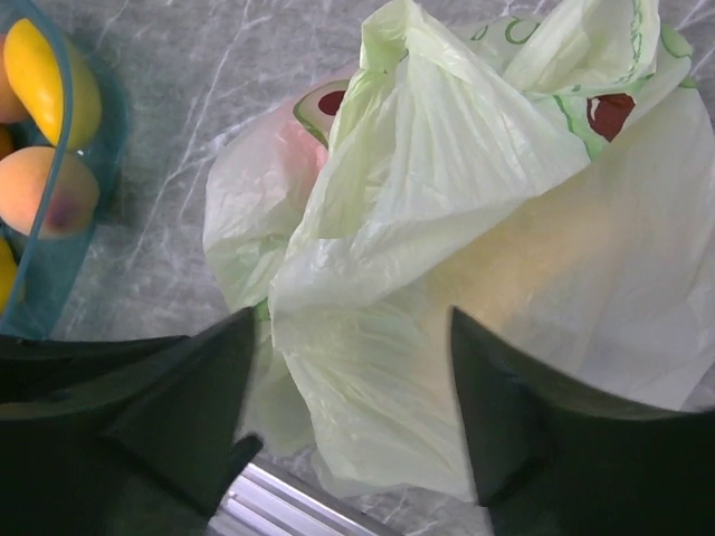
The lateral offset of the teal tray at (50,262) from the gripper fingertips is 31 cm to the left.
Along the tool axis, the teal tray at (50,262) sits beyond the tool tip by 20 cm.
